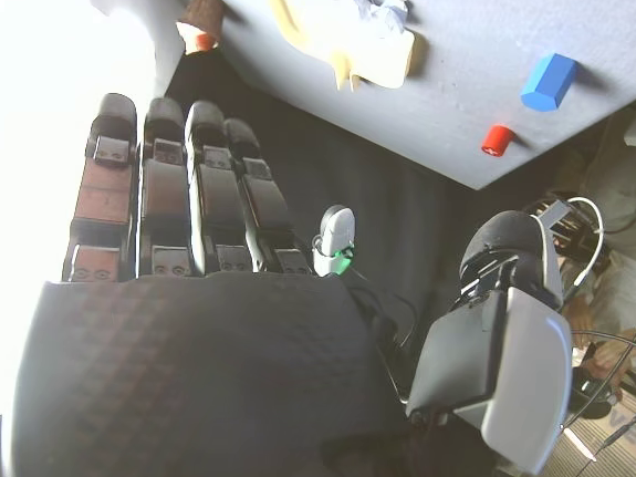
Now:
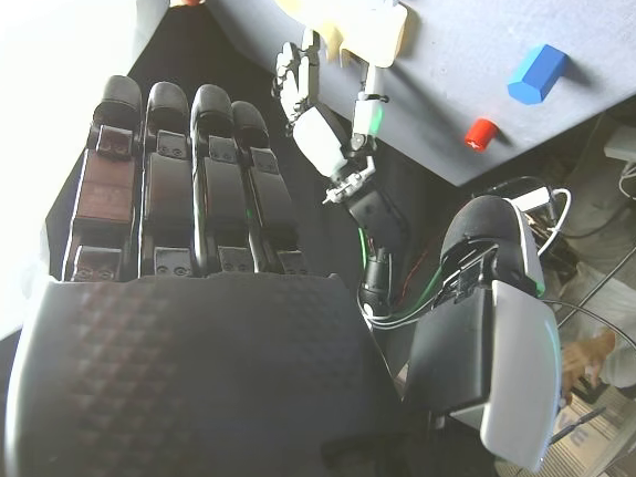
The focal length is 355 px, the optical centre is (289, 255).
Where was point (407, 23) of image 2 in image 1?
[415, 47]
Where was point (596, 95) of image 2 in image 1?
[611, 95]
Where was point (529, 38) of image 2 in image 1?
[538, 49]
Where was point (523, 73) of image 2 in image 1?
[536, 83]
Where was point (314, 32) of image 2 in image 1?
[324, 63]
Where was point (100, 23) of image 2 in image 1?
[122, 77]
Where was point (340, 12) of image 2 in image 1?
[348, 43]
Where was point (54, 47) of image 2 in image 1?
[83, 103]
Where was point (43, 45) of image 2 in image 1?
[74, 104]
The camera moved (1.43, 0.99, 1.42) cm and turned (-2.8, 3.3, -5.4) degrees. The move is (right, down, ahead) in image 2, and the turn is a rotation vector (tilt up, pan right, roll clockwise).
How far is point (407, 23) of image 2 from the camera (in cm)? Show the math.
Same point in image 1: (415, 47)
Lens distortion: too large to triangulate
Depth ≈ 36.4 cm
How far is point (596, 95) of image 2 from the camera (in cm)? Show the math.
Same point in image 1: (611, 95)
Lens distortion: too large to triangulate
Depth ≈ 29.5 cm
